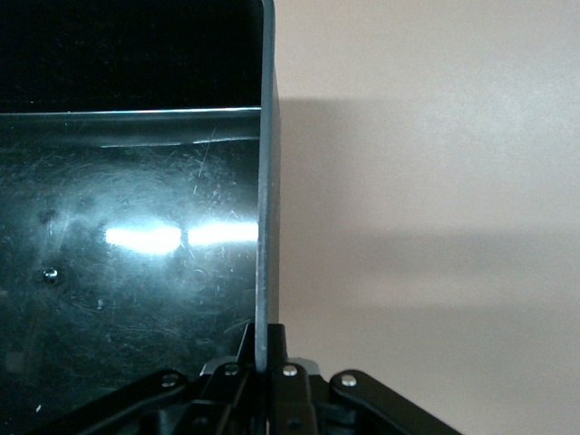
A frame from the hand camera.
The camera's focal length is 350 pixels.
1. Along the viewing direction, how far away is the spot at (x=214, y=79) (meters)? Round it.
0.20
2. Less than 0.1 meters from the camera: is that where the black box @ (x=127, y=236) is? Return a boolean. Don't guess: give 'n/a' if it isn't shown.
False
